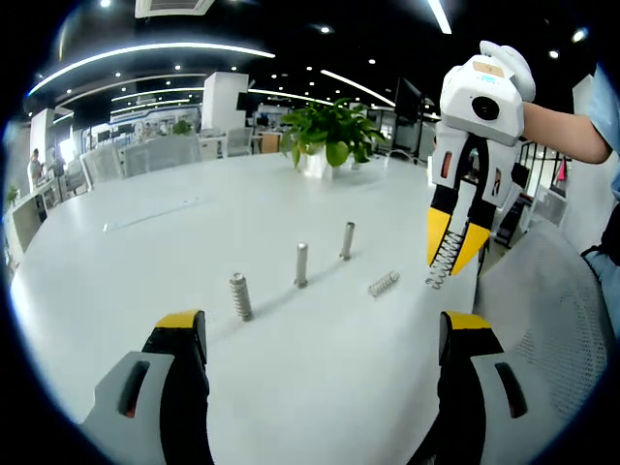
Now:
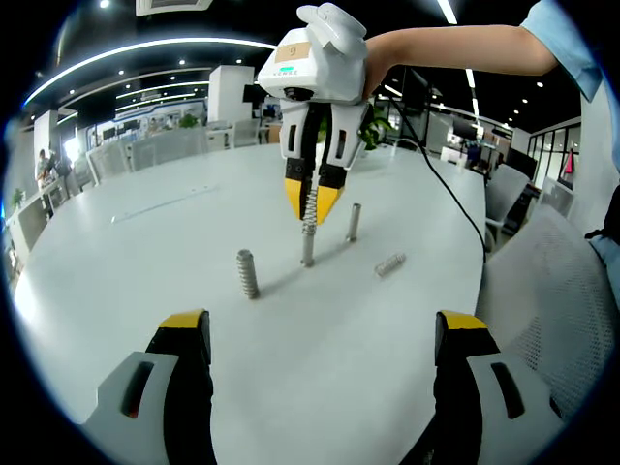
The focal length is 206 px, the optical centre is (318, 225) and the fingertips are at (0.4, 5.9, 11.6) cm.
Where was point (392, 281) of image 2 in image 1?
[386, 301]
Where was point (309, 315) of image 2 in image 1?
[303, 336]
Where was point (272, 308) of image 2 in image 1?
[266, 328]
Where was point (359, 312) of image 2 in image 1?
[353, 333]
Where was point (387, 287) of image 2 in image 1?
[381, 306]
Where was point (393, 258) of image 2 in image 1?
[387, 277]
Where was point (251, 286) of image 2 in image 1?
[244, 308]
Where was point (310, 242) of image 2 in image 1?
[303, 261]
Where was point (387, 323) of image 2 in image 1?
[381, 342]
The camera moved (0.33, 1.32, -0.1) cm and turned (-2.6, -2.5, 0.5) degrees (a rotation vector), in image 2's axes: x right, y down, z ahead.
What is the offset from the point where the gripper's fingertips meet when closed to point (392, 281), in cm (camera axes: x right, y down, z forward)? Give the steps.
Match in image 1: (386, 301)
Lens distortion: too large to triangulate
Estimated depth ≈ 23.4 cm
Right of the camera ≈ 9.1 cm
Down from the camera ≈ 6.9 cm
From the fingertips = (right, down, depth) − fingertips = (9.1, 6.9, 23.4) − (0.4, 5.9, 11.6) = (8.7, 1.0, 11.8) cm
Would closing now pinch that exact spot? no
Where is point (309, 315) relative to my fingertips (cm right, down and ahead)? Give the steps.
Match in image 1: (303, 336)
Lens distortion: too large to triangulate
Estimated depth ≈ 18.8 cm
Right of the camera ≈ -0.9 cm
Down from the camera ≈ 8.8 cm
From the fingertips = (right, down, depth) − fingertips = (-0.9, 8.8, 18.8) − (0.4, 5.9, 11.6) = (-1.3, 2.9, 7.2) cm
Would closing now pinch that exact spot? no
